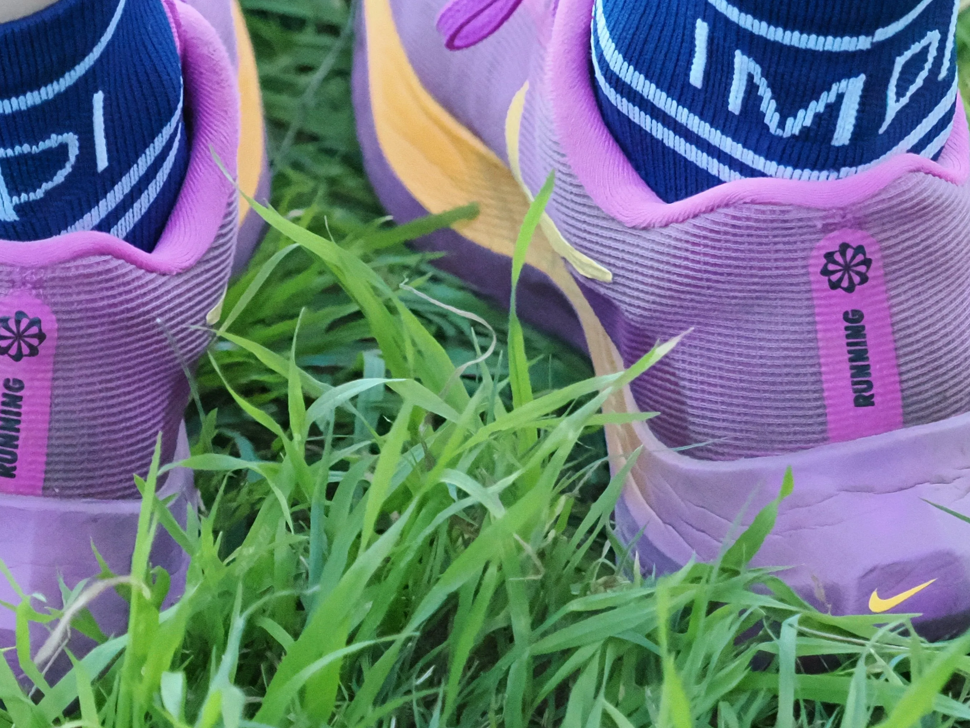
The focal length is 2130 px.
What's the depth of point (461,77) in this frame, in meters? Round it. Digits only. 0.54
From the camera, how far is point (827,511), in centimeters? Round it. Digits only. 44
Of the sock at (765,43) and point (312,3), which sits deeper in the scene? point (312,3)
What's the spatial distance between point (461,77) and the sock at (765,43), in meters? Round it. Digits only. 0.13
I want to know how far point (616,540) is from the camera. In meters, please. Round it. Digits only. 0.46
